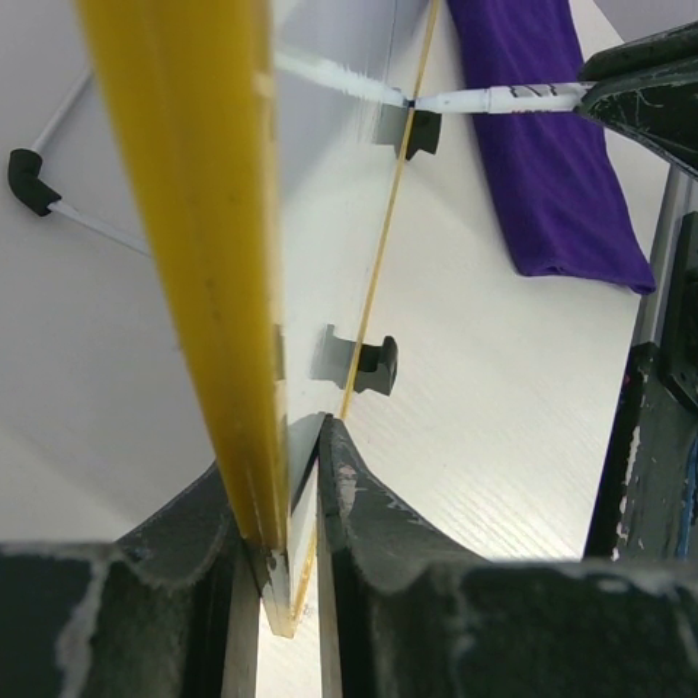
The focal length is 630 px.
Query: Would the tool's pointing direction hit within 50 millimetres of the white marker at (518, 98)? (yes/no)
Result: no
